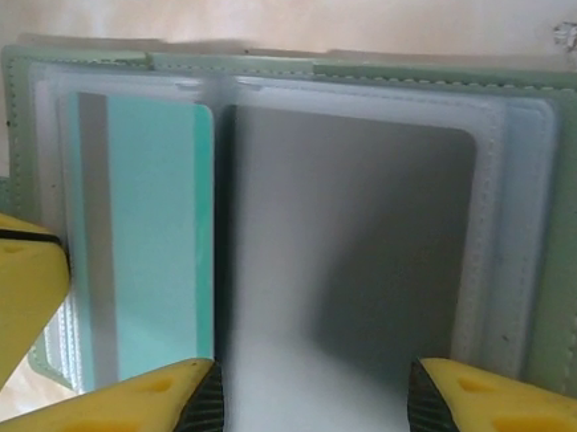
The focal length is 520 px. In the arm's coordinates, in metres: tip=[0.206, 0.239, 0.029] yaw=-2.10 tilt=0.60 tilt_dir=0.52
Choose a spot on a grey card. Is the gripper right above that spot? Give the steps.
Grey card: at (340, 248)
Where the gripper would land: (355, 348)
Error right in the picture ~ -0.004 m
Error up in the picture ~ 0.021 m
Picture right, in the arm's axes = (cos(yaw), sin(yaw)) = (cos(-2.10), sin(-2.10)) = (-0.505, -0.863)
Picture up, in the arm's axes = (-sin(yaw), cos(yaw)) = (0.863, -0.505)
Move = error right * picture right + error up * picture up = -0.004 * (-0.505, -0.863) + 0.021 * (0.863, -0.505) = (0.020, -0.007) m
Goal = tip + move = (0.206, 0.239) + (0.020, -0.007) = (0.226, 0.232) m
Length of the move = sqrt(0.020**2 + (-0.007)**2) = 0.021 m
Lined up (within 0.02 m)? 0.021 >= 0.02, so no
